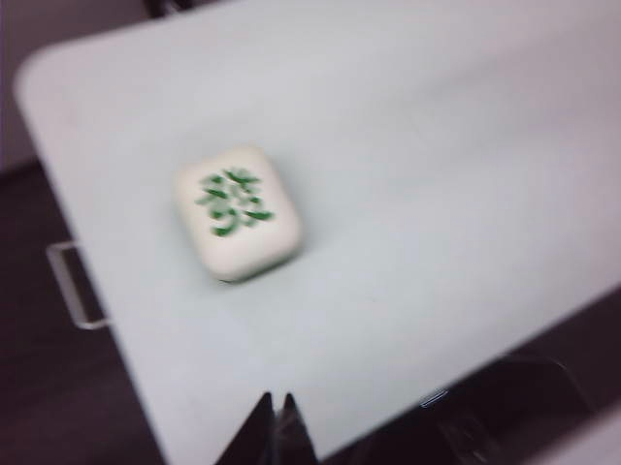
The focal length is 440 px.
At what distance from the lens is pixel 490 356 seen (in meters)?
0.38

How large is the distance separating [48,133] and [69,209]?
0.09 m

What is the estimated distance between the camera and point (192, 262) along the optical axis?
39.7 cm

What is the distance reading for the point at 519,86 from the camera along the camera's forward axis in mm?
465

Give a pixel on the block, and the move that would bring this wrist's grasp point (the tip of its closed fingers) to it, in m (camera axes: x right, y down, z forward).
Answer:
[240, 213], offset (-0.053, -0.054, 0.254)

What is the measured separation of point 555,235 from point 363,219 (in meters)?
0.18

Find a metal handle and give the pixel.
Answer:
[73, 285]

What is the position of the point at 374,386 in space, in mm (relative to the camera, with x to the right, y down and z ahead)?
(46, 128, 371)

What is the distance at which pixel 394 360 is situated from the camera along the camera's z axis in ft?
1.24

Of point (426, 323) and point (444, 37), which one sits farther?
point (444, 37)

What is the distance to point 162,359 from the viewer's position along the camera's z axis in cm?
37.1

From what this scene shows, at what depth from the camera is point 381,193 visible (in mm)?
424

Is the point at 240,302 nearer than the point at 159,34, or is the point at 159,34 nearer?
the point at 240,302

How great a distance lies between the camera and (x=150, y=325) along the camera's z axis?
14.93 inches

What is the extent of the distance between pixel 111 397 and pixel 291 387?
0.83 metres

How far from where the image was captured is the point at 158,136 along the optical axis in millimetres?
433

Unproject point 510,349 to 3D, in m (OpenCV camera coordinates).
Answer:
(0.167, 0.100, 0.384)

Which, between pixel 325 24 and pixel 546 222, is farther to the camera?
pixel 325 24

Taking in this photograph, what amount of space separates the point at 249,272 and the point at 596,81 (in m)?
0.42
